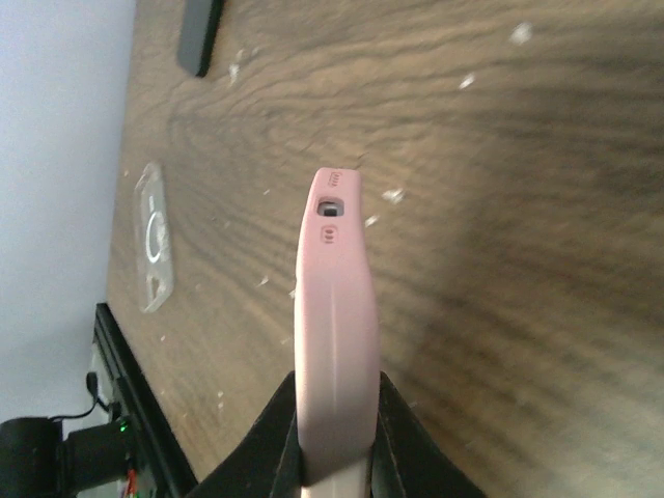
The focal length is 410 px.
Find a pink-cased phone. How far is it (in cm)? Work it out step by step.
Position in the image: (337, 352)
Opposite edges: (295, 333), (378, 333)
Span in the image = 378 - 295 = 83 px
True span ~ 1.3 cm
Depth = focal length * true span / span in the image = 410 * 1.3 / 83 = 6.4 cm
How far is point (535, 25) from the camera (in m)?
0.133
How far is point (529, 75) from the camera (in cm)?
13.4
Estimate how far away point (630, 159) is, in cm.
11.2
